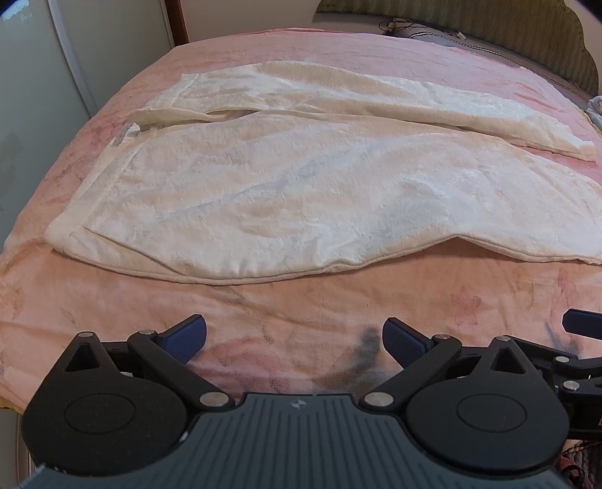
**Between the surface at (507, 208) and the surface at (102, 322), how far is it?
Options: 0.381 metres | 0.227 metres**
0.381 metres

**In this picture, how far from the camera is the surface at (122, 200)?
Options: 0.440 metres | 0.061 metres | 0.118 metres | 0.228 metres**
0.228 metres

**the camera and the surface at (102, 322) less than 0.4 metres apart?
Options: Yes | No**
Yes

**What is the distance between the camera and the surface at (406, 119)?
Options: 2.937 metres | 0.644 metres | 1.375 metres | 0.301 metres**
0.301 metres

**Checking: how far is the surface at (507, 208) from my camera right now?
Options: 0.226 metres | 0.436 metres**
0.226 metres

**I want the one farther from the camera, the surface at (245, 41) or the surface at (212, 380).
Options: the surface at (245, 41) | the surface at (212, 380)**
the surface at (245, 41)

**Please give distance of the surface at (122, 200) from the surface at (406, 119).
Options: 0.656 metres | 0.466 metres | 0.331 metres | 0.922 metres**
0.331 metres

**How far is it from the surface at (245, 41) over to the surface at (336, 312)?
Options: 0.342 metres | 0.700 metres**
0.700 metres

